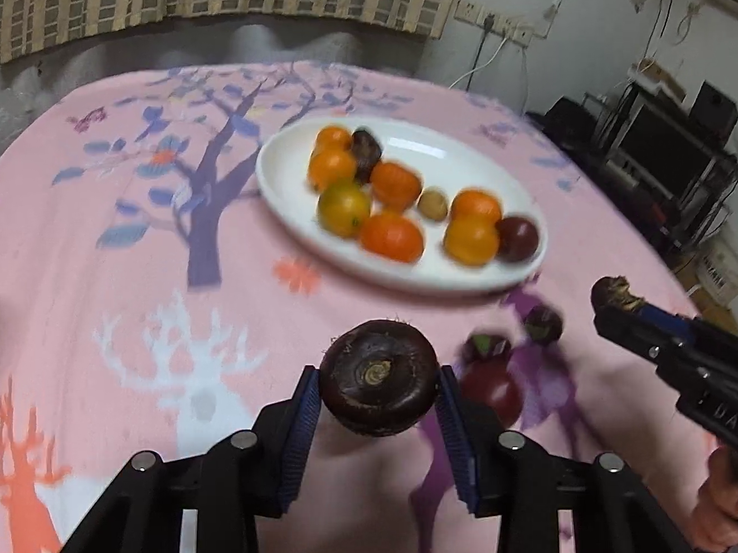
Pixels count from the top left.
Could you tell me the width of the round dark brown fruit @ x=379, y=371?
Somewhere near 4.1 cm.
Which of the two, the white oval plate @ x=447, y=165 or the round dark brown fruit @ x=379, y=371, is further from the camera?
That's the white oval plate.
